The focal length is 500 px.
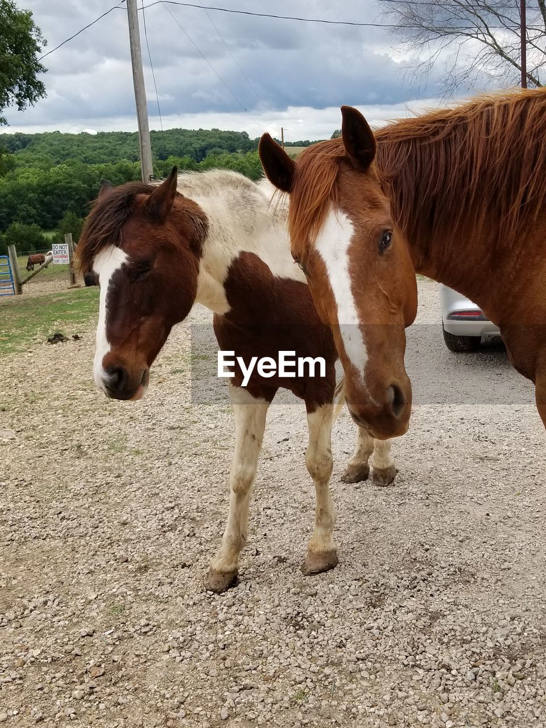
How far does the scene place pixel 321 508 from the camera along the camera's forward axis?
113 inches

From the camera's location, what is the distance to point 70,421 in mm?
5430

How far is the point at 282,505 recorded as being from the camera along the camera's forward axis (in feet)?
11.7

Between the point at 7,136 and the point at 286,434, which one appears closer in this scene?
the point at 286,434

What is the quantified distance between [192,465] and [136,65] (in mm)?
9329

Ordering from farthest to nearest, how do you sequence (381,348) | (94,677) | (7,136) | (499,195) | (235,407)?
(7,136) → (235,407) → (94,677) → (499,195) → (381,348)

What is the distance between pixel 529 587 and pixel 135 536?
2.36m

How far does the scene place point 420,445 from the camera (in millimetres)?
4371

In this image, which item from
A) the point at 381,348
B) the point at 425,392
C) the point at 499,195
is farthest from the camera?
the point at 425,392

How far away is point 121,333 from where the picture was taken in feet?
7.38

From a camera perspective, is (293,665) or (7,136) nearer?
(293,665)

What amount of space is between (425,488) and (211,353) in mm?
4768

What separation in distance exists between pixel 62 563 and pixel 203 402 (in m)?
2.85

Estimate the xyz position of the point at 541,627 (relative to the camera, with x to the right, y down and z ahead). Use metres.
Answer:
(1.25, 1.23, 2.33)

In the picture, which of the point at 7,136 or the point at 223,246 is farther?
the point at 7,136

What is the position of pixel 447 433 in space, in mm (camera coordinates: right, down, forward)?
(1589, 628, 4539)

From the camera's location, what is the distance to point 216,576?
277 cm

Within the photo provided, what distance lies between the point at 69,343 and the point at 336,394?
650 cm

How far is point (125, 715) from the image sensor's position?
202 centimetres

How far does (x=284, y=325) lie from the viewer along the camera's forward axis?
8.73 feet

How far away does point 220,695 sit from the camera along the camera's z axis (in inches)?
82.0

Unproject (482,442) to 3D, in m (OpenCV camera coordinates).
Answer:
(1.80, 0.68, 4.30)

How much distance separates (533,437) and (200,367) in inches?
170
